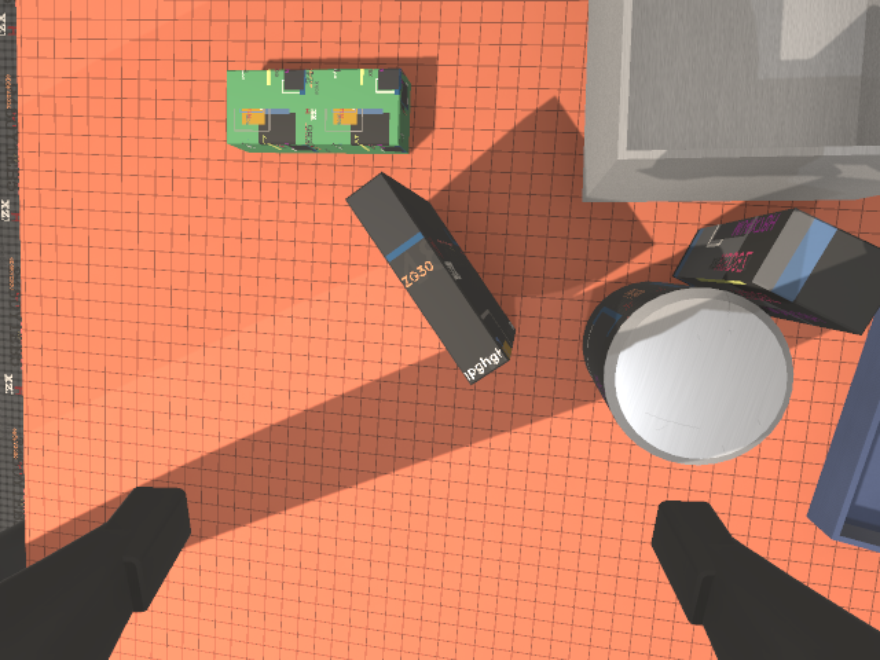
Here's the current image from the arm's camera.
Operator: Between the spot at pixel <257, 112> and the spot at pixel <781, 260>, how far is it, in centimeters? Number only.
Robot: 27.7
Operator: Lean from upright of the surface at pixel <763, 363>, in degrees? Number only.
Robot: 90
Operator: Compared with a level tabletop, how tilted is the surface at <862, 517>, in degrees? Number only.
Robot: 0
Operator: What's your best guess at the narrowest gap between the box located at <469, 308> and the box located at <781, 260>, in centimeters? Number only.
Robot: 9.4
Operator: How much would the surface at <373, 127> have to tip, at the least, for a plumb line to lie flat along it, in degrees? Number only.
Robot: 90
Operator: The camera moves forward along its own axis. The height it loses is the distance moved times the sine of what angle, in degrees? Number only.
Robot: 80
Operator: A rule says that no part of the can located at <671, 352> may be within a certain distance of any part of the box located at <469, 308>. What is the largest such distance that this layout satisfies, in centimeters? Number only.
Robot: 3.9
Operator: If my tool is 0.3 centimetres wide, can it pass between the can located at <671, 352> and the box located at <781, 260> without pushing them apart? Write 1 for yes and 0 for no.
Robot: 1
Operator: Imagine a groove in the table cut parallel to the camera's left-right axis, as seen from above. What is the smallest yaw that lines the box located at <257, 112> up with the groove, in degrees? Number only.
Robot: 2
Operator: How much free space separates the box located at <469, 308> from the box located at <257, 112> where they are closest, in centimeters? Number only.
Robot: 3.1
